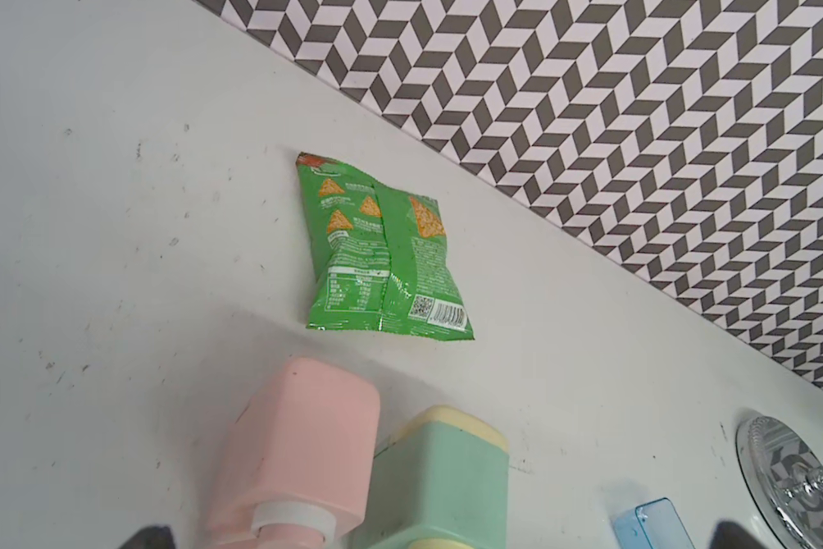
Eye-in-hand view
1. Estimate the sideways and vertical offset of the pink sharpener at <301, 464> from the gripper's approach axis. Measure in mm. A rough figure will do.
left 46 mm, down 107 mm
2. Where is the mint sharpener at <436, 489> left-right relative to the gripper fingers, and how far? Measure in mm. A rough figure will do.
right 14 mm
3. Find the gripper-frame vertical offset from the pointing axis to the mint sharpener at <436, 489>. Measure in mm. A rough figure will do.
down 143 mm
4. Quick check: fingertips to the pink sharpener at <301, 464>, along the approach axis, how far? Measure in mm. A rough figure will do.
106 mm
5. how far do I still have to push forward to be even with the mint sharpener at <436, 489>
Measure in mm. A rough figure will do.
124 mm
